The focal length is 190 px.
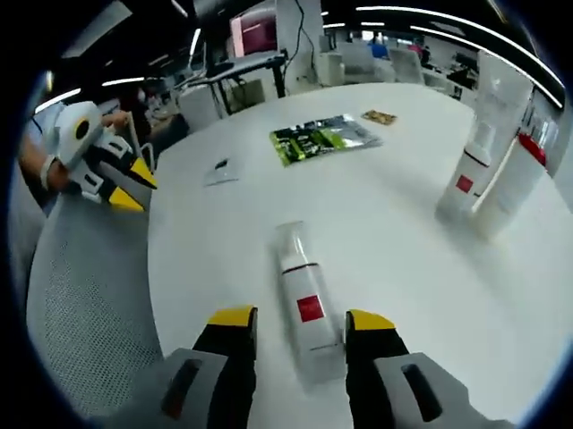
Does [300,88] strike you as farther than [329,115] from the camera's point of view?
Yes

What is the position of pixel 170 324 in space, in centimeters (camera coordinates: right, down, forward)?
(-12.1, 9.6, 13.0)

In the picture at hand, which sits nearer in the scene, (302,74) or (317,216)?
(317,216)

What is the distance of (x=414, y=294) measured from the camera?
12.6 centimetres

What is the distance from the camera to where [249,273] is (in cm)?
15.7

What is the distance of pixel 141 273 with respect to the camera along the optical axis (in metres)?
0.174

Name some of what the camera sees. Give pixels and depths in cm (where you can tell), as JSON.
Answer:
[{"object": "white table", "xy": [385, 241], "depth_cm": 15.9}, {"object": "red label", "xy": [304, 308]}, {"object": "tall white tube", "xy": [501, 98]}, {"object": "small clear-capped bottle", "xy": [464, 183]}, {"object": "red-collared pump bottle", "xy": [515, 183]}]

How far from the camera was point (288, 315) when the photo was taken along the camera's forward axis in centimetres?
13.2

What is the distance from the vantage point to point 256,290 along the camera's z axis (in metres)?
0.147

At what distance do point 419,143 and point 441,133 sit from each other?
0.111 m

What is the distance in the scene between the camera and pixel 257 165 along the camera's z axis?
250 millimetres

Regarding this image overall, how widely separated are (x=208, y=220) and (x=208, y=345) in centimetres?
16.4

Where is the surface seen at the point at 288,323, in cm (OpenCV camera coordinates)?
(-0.7, 7.5, 12.9)

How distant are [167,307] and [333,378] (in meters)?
0.161

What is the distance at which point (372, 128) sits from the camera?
0.290m

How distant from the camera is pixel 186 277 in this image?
16.0cm

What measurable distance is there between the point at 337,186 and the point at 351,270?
9.9cm
